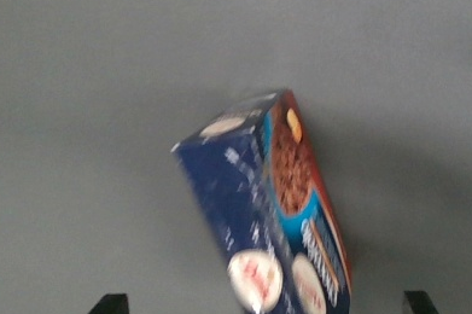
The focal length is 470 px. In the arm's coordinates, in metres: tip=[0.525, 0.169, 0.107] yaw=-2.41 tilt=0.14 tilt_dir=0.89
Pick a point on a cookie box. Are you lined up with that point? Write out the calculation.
Cookie box: pixel (275, 244)
Where the gripper would land: (261, 292)
Error right in the picture ≈ 0.005 m
Error up in the picture ≈ 0.017 m
Picture right, in the arm's axes = (cos(yaw), sin(yaw)) = (cos(-2.41), sin(-2.41)) = (-0.744, -0.668)
Picture up, in the arm's axes = (-sin(yaw), cos(yaw)) = (0.668, -0.744)
Move = error right × picture right + error up × picture up = 0.005 × (-0.744, -0.668) + 0.017 × (0.668, -0.744) = (0.008, -0.016) m
Target = tip + move = (0.525, 0.169) + (0.008, -0.016) = (0.533, 0.153) m
Distance to move = √(0.008² + (-0.016)²) = 0.018 m
Lined up (within 0.02 m)? 0.018 < 0.02, so yes
